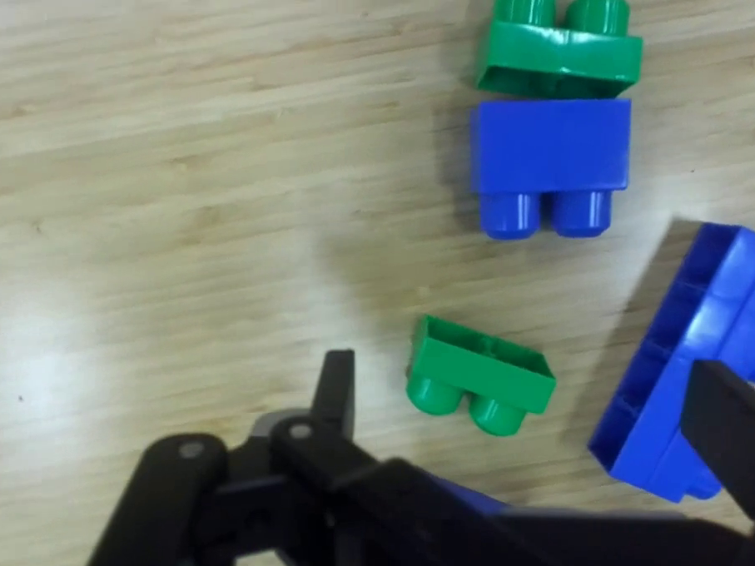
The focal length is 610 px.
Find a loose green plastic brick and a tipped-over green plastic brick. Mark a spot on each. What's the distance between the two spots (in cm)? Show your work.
Loose green plastic brick: at (560, 58), depth ≈ 24.7 cm
Tipped-over green plastic brick: at (481, 370), depth ≈ 26.9 cm
Offset in the image plane ≈ 13.2 cm
Depth offset = 26.9 - 24.7 = 2.2 cm
Distance = √(offset in the image plane² + depth offset²) = √(13.2² + 2.2²) = 13.4 cm
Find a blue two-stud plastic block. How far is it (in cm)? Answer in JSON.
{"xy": [553, 150], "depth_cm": 25.5}
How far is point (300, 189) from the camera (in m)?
0.282
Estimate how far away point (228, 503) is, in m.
0.109
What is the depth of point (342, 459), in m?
0.106
